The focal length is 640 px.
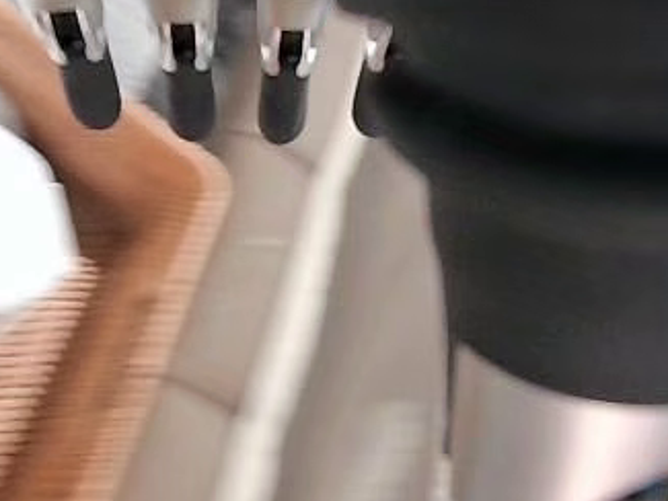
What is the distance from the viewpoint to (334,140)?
0.626m

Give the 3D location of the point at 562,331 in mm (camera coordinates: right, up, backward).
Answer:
(25, -9, -75)

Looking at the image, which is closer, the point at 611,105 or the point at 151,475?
the point at 611,105

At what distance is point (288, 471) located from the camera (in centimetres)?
40.1

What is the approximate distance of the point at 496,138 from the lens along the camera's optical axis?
0.066 m

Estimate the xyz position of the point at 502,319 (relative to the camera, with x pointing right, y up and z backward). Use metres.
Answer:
(0.019, -0.008, -0.077)

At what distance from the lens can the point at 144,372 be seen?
414mm

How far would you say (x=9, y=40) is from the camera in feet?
1.245

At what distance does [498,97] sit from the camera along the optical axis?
0.212 ft

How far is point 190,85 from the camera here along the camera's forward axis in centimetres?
19.4

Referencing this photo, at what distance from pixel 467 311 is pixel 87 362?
404 millimetres

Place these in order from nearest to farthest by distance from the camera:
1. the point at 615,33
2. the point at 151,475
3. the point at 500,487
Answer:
the point at 615,33
the point at 500,487
the point at 151,475

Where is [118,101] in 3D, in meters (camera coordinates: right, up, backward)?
(-0.060, 0.041, -0.177)

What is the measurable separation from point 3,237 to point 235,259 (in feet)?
0.569

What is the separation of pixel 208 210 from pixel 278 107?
0.289 m

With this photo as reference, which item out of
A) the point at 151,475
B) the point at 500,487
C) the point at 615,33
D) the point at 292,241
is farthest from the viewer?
the point at 292,241

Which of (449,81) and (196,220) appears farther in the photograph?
(196,220)

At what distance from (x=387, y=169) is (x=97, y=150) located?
24.5 centimetres

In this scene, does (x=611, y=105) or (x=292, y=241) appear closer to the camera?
(x=611, y=105)

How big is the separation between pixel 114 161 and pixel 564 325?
42.3 cm

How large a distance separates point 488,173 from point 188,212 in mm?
419

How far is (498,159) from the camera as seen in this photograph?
66 mm

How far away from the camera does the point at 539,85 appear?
62 mm
